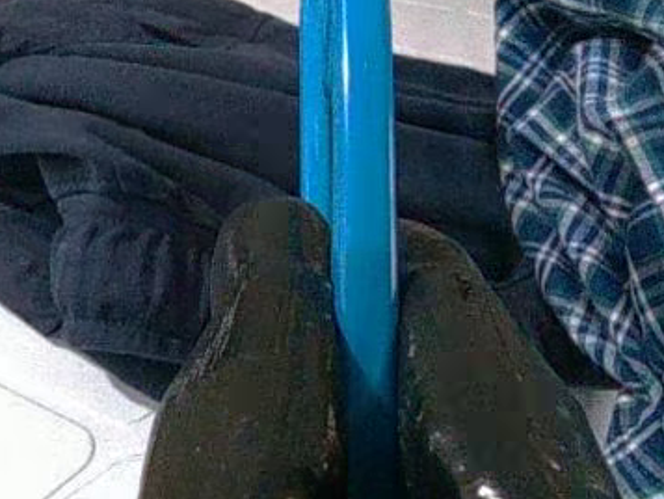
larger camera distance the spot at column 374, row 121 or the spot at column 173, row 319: the spot at column 173, row 319
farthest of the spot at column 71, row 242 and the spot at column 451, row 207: the spot at column 451, row 207
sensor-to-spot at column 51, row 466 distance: 18.9 centimeters
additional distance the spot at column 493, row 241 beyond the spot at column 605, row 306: 4.6 centimeters
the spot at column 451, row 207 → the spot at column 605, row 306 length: 6.4 centimeters
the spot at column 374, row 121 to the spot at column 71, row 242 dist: 15.3 centimeters
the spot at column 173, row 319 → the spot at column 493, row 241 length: 10.7 centimeters
